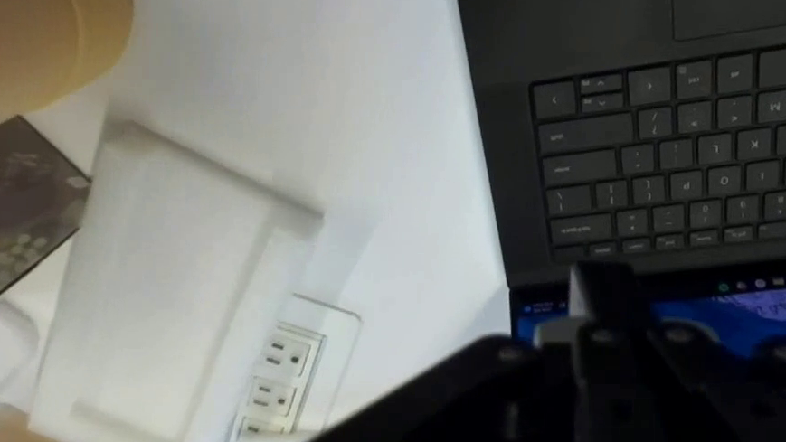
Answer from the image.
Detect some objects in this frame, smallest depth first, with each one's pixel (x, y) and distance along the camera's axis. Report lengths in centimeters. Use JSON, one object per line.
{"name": "white power outlet", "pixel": [287, 357], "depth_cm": 40.8}
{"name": "white power outlet", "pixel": [269, 399], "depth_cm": 42.7}
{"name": "white power outlet", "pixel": [248, 426], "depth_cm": 44.1}

